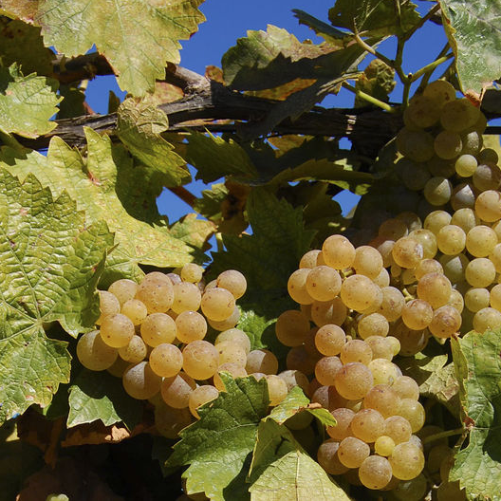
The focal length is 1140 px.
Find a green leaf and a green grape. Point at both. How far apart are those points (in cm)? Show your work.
Green leaf: pixel (103, 198), depth ≈ 53.7 cm
Green grape: pixel (95, 352), depth ≈ 47.5 cm
Offset in the image plane ≈ 6.6 cm
Depth offset = 53.7 − 47.5 = 6.2 cm
Straight-line distance = √(offset in the image plane² + depth offset²) = √(6.6² + 6.2²) = 9.1 cm
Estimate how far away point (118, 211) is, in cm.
53.9
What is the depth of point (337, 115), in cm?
57.9
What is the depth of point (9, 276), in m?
0.489
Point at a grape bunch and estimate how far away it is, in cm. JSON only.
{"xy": [177, 343], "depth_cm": 49.3}
